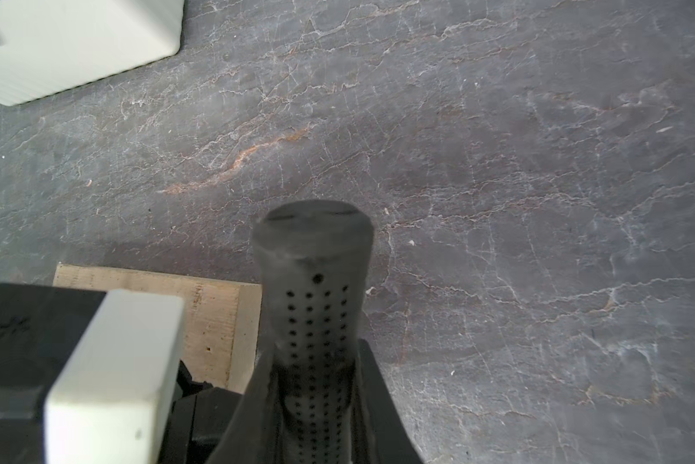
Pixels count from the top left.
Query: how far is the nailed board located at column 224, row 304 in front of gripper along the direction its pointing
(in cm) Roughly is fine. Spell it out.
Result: ten centimetres
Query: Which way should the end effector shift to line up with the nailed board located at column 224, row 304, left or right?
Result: left
